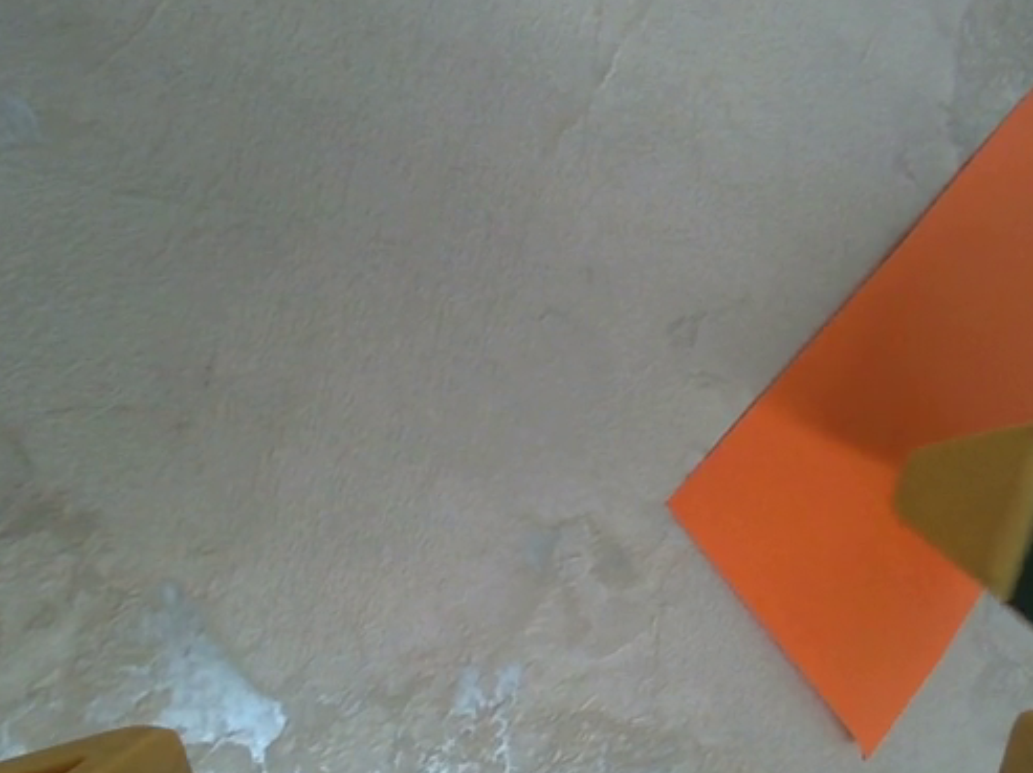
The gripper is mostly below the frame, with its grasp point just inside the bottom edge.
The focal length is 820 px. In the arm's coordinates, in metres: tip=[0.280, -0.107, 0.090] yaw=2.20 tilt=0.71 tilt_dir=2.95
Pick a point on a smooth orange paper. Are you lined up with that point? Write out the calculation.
Smooth orange paper: at (1004, 315)
Spot straight below the gripper: (381, 635)
Error right in the image ≈ 0.195 m
Error up in the image ≈ 0.079 m
Image right, in the arm's axes = (cos(yaw), sin(yaw)) = (cos(2.20), sin(2.20)) = (-0.589, 0.808)
Image up, in the arm's axes = (-sin(yaw), cos(yaw)) = (-0.808, -0.589)
Move = error right × image right + error up × image up = 0.195 × (-0.589, 0.808) + 0.079 × (-0.808, -0.589) = (-0.179, 0.111) m
New position = tip + move = (0.280, -0.107) + (-0.179, 0.111) = (0.101, 0.004) m
Distance to move = √((-0.179)² + 0.111²) = 0.211 m
Lined up (within 0.02 m)? 0.211 ≥ 0.02, so no
